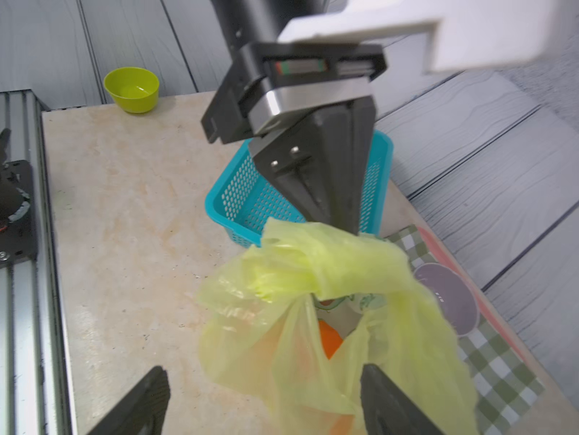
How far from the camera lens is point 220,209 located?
381 mm

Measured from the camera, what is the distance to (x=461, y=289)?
0.434 m

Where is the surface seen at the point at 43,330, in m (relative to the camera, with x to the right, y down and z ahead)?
(-0.348, 0.148, 0.302)

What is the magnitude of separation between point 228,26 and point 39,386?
0.437 meters

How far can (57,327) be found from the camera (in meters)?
0.313

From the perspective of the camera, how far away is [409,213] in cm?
57.2

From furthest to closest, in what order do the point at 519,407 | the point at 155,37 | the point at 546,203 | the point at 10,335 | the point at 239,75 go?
the point at 155,37, the point at 546,203, the point at 519,407, the point at 10,335, the point at 239,75

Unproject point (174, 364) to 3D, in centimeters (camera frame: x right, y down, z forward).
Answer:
(-16.6, 19.6, 32.4)

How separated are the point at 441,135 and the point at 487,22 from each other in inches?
21.73

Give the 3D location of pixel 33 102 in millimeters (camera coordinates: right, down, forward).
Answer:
(-553, -233, 487)

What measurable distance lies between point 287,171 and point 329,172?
0.036 metres

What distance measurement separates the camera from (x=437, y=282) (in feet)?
1.465

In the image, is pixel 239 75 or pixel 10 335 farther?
pixel 10 335

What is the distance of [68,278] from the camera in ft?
1.126

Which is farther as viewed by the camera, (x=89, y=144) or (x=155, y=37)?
(x=155, y=37)

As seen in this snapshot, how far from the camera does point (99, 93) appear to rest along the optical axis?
1.815 feet

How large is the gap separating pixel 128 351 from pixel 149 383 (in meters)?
0.333

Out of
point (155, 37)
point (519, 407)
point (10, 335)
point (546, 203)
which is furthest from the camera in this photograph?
point (155, 37)

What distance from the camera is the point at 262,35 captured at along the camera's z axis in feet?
0.420

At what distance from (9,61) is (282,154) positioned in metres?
0.698

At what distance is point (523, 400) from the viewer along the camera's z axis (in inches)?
15.57

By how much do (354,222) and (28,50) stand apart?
2.399 ft

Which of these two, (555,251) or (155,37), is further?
(155,37)
